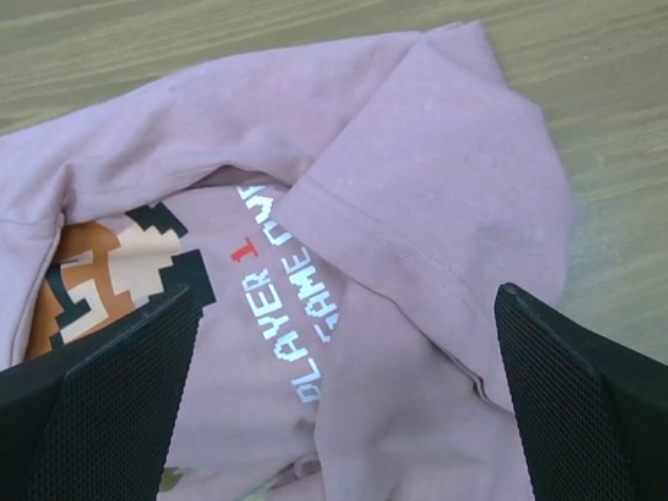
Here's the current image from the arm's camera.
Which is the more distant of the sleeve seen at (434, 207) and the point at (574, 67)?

The point at (574, 67).

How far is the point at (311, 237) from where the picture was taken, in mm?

249 mm.

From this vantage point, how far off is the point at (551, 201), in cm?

22.8 cm.

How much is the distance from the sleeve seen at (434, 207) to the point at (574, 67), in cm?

11.8 cm.

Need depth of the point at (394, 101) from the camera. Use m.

0.263 m.

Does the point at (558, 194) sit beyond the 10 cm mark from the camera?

Yes.

